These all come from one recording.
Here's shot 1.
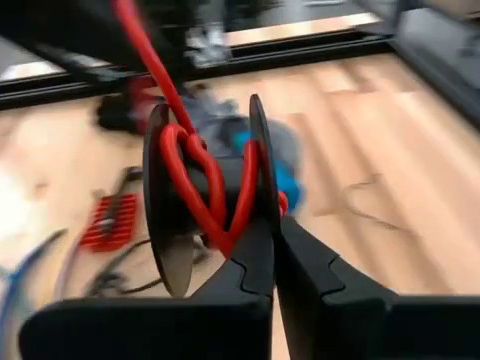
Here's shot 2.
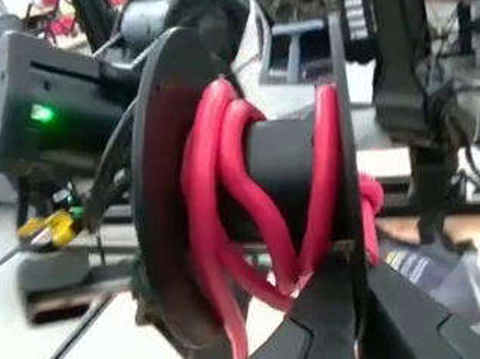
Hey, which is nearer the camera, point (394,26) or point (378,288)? point (378,288)
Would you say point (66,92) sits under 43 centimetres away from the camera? yes
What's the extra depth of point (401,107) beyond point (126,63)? 18.7 centimetres
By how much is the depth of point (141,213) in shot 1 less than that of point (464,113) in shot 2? 14.1 centimetres
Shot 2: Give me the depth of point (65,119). 24.6 centimetres
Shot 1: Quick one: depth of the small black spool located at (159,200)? 11.2 centimetres
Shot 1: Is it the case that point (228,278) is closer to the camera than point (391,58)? yes
